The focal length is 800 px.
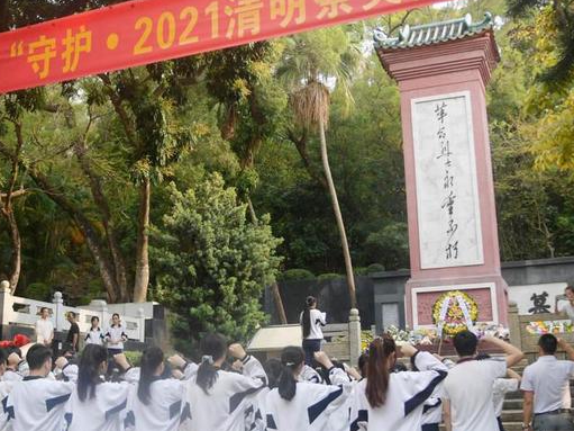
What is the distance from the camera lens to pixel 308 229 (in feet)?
78.4

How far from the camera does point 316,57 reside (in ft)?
63.0

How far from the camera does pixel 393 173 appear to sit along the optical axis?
23.9 metres

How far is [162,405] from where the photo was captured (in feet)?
16.0

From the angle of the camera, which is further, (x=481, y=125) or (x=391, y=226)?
(x=391, y=226)

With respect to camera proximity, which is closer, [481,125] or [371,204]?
[481,125]

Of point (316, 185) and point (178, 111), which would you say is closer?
point (178, 111)

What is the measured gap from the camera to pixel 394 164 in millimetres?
23796

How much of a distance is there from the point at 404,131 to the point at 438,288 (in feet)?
9.22

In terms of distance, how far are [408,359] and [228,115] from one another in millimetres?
10253

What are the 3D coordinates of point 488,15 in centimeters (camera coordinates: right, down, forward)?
(342, -341, 1374)

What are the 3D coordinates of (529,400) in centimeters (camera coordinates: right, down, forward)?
(180, 137, 599)

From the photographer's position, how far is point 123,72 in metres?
11.4

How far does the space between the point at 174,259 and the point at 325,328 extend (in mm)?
3198

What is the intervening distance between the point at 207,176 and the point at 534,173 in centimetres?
872

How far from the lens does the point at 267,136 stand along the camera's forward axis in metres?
19.3

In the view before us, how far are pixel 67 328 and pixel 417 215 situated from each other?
6548 millimetres

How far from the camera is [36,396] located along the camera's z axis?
518 cm

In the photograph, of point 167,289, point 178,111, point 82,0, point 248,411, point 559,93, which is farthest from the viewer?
point 167,289

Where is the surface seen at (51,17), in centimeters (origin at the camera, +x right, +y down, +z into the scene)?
(-325, -272, 1083)

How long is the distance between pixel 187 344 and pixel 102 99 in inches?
205

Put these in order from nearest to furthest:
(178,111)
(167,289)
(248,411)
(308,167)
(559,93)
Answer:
(248,411) → (559,93) → (178,111) → (167,289) → (308,167)

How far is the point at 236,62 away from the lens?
10978 mm
